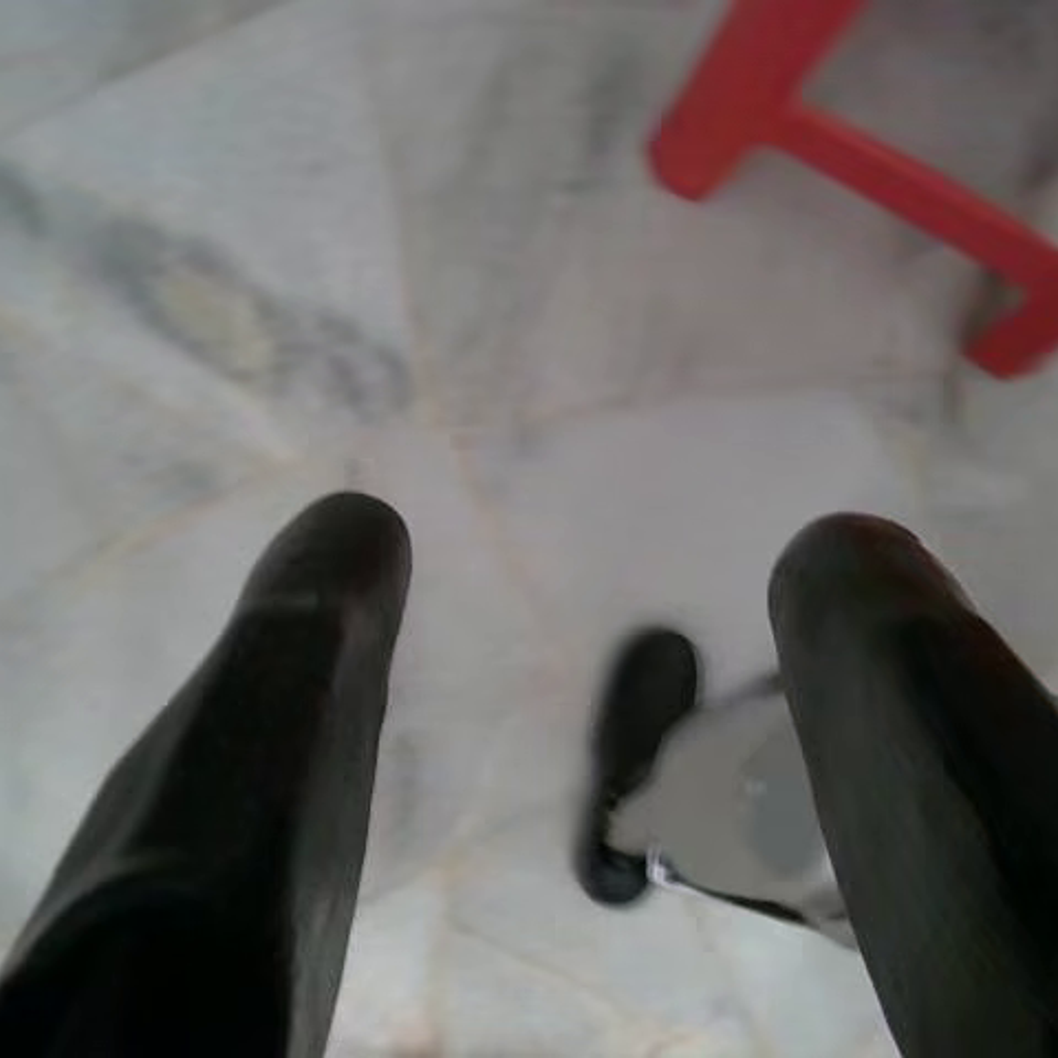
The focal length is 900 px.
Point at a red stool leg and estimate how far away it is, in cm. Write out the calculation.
Pixel: (757, 60)
Edges: (706, 53), (786, 109)
Span in pixels = sqrt((786 - 706)**2 + (109 - 53)**2) = 98 px
Real span ~ 6.1 cm
Depth = focal length * real span / span in pixels = 900 * 6.1 / 98 = 56.0 cm
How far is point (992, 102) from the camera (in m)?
0.798
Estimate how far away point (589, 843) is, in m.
0.643
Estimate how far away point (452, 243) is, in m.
0.675
